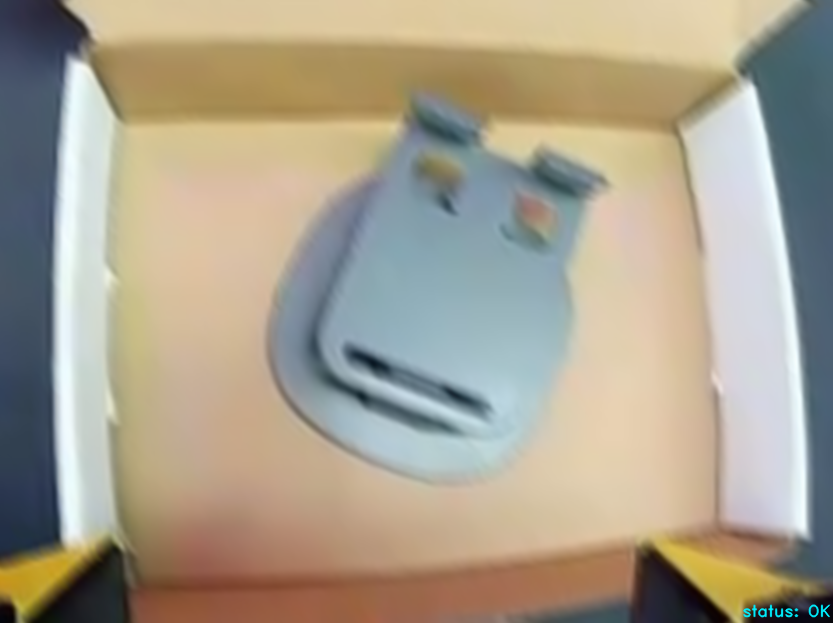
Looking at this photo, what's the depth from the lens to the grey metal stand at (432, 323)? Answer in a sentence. It's 0.190 m away.
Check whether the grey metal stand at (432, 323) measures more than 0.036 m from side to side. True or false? true
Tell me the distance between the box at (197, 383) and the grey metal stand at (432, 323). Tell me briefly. 0.067 m
